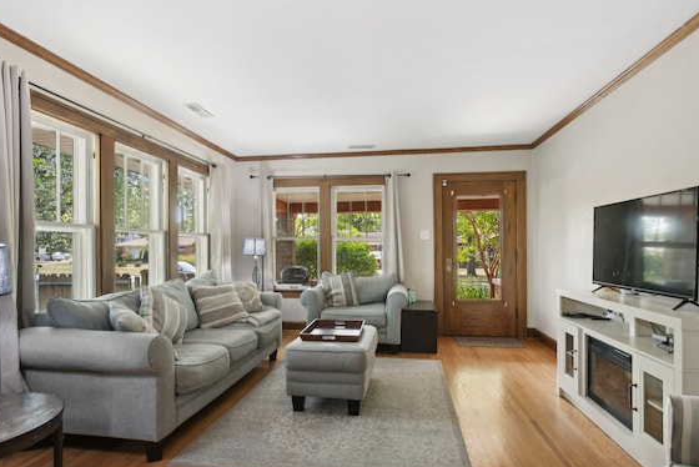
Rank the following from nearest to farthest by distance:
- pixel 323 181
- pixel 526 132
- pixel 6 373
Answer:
pixel 6 373 < pixel 526 132 < pixel 323 181

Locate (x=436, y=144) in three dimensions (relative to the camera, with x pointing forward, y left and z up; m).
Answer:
(4.95, -1.12, 1.15)

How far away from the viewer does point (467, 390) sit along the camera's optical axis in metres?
3.19

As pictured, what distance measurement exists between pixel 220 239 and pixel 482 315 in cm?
366

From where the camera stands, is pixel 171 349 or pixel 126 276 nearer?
pixel 171 349

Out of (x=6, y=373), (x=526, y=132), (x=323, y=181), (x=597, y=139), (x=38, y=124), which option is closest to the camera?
(x=6, y=373)

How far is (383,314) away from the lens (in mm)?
4360

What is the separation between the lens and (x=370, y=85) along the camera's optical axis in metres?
3.15

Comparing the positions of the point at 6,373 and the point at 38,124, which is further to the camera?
the point at 38,124

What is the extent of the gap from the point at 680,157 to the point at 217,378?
11.1 ft

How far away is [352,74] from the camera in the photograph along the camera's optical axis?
2.94 meters

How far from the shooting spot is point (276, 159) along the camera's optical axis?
5513mm

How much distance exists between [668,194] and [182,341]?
11.3 feet

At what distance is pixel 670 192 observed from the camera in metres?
2.19

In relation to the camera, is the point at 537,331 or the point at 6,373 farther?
the point at 537,331

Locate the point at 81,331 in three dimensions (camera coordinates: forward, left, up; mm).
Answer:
(2187, 1586, -582)

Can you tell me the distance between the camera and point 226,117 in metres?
3.92

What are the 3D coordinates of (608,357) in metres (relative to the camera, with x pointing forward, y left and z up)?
(2.48, -1.69, -0.82)

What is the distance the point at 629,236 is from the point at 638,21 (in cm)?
131

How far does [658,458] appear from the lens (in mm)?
1933

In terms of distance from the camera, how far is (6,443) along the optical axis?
1.42 metres

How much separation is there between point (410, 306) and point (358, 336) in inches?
72.1

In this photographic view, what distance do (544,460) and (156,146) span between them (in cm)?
414
